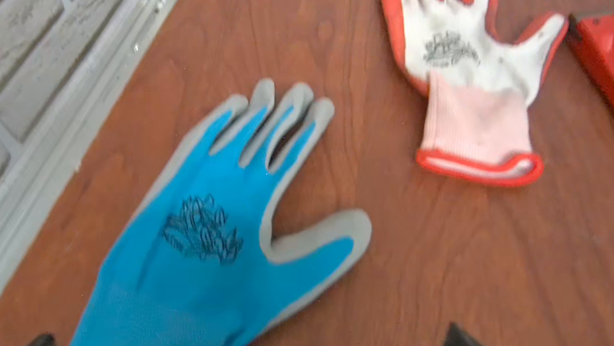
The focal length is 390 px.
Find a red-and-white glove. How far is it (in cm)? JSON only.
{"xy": [476, 76], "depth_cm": 27.0}
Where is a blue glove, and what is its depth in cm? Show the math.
Position in the image: (198, 279)
Endpoints: (131, 219), (258, 336)
Size in the image = √((258 - 131)² + (336 - 219)²) = 173 px
Real size ≈ 8.8 cm
Depth = focal length × real size / size in the image = 390 × 8.8 / 173 = 19.8 cm
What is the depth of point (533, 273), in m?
0.200
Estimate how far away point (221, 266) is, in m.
0.206
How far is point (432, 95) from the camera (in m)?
0.247
